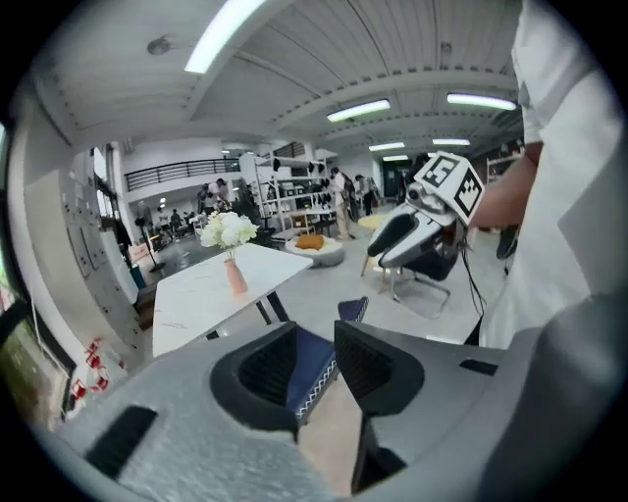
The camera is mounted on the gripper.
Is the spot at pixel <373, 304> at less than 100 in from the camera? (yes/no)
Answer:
Yes.
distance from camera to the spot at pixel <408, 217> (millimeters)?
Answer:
218 mm.
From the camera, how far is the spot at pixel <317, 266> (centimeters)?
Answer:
219.4 cm.
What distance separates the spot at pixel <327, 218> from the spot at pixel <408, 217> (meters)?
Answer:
3.267 m.
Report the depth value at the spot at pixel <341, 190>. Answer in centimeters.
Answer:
275.2 cm.
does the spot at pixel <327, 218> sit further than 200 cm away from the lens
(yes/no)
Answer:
Yes.
